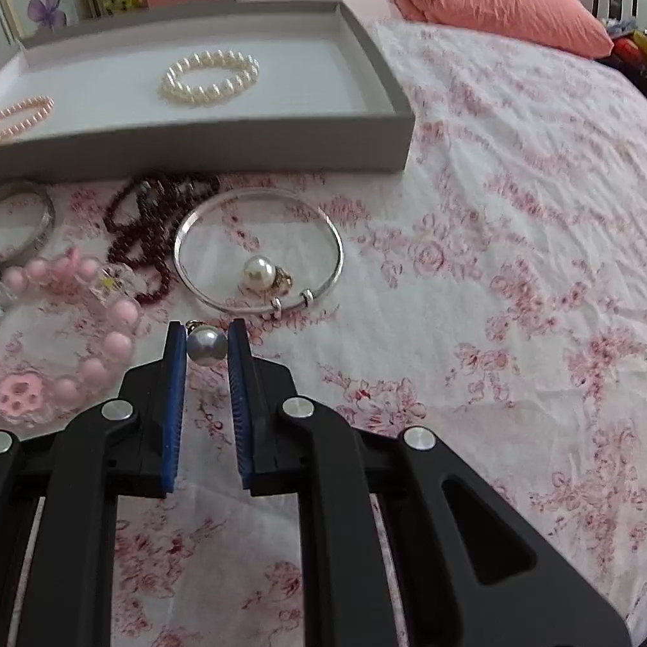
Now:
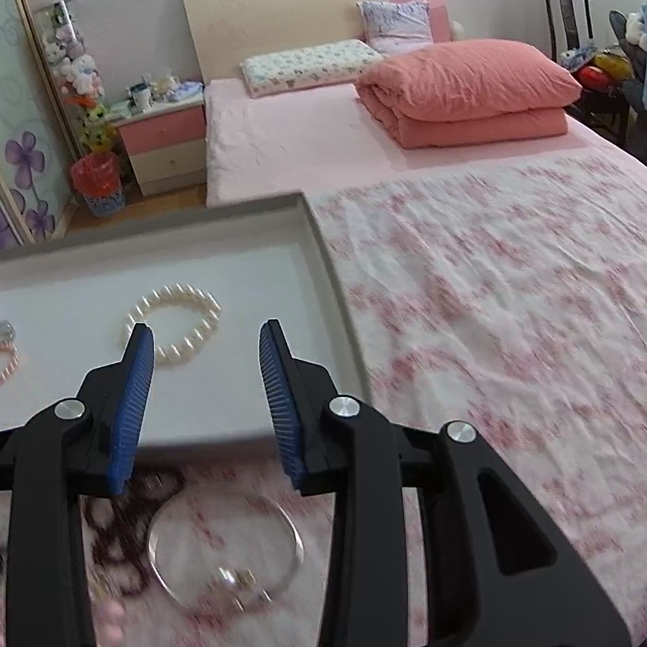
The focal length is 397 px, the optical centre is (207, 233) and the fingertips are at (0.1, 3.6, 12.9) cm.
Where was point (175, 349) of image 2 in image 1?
[216, 88]
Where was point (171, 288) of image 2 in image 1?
[211, 53]
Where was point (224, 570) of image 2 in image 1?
[262, 260]
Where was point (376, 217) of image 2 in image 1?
[406, 40]
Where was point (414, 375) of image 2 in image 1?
[443, 137]
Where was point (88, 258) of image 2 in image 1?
[123, 41]
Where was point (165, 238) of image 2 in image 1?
[204, 23]
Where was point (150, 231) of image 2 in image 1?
[184, 18]
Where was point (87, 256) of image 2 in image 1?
[122, 39]
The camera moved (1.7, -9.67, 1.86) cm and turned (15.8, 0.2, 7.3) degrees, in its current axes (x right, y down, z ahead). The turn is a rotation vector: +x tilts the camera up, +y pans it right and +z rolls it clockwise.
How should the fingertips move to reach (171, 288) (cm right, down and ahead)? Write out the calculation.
In image 1: (211, 53)
Lens distortion: too large to triangulate
Estimated depth ≈ 29.3 cm
Right of the camera = (x - centre x) * depth / focal length = (171 - 207) * 29.3 / 397 = -2.7 cm
Down from the camera = (y - centre y) * depth / focal length = (288 - 233) * 29.3 / 397 = 4.1 cm
From the fingertips = (right, down, depth) - fingertips = (-2.7, 4.1, 29.3) - (0.1, 3.6, 12.9) = (-2.8, 0.5, 16.4) cm
Between the fingers? no
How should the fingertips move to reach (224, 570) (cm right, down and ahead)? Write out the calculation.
In image 1: (262, 260)
Lens distortion: too large to triangulate
Estimated depth ≈ 13.1 cm
Right of the camera ≈ 0.8 cm
Down from the camera ≈ 15.2 cm
From the fingertips = (right, down, depth) - fingertips = (0.8, 15.2, 13.1) - (0.1, 3.6, 12.9) = (0.7, 11.6, 0.2) cm
Between the fingers? no
